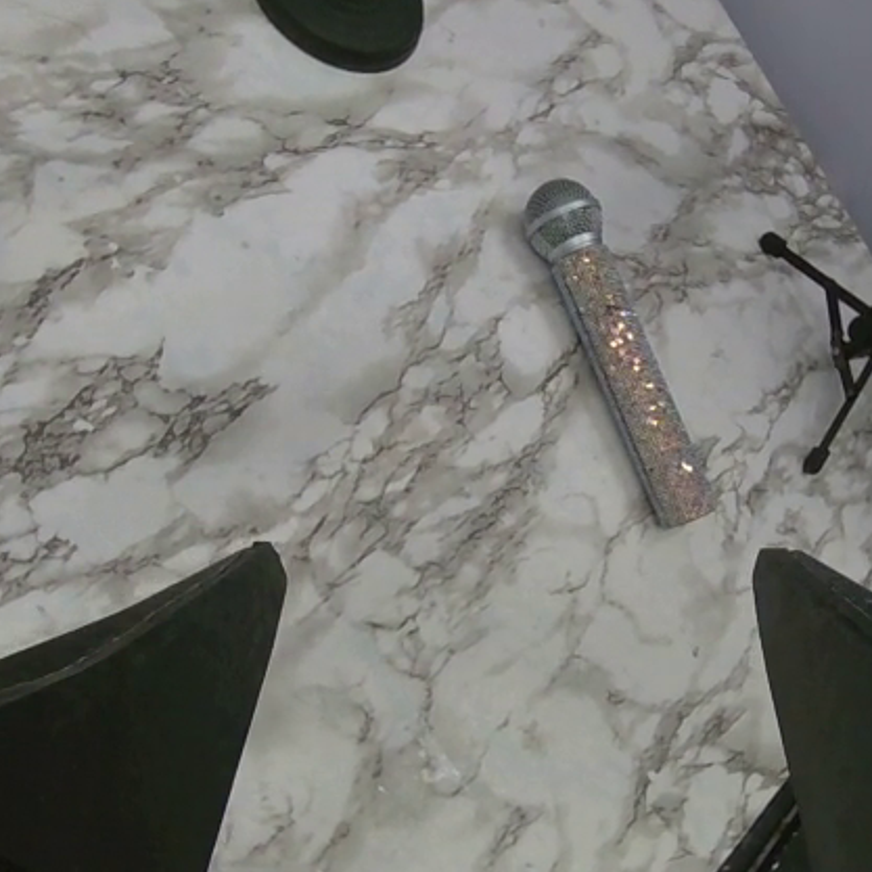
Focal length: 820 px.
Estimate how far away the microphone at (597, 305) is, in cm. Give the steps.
Actual span ≈ 23.1 cm
Endpoints: (549, 182), (683, 524)
Span in the image = √((683 - 549)² + (524 - 182)²) = 367 px
Distance from the camera = focal length · actual span / span in the image = 820 · 23.1 / 367 = 51.6 cm
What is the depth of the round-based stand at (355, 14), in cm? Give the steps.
Actual span ≈ 10.1 cm
Endpoints: (266, 14), (423, 14)
Span in the image = 423 - 266 = 157 px
Distance from the camera = focal length · actual span / span in the image = 820 · 10.1 / 157 = 52.8 cm
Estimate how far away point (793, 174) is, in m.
0.723
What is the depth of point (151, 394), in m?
0.397
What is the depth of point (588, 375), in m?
0.541
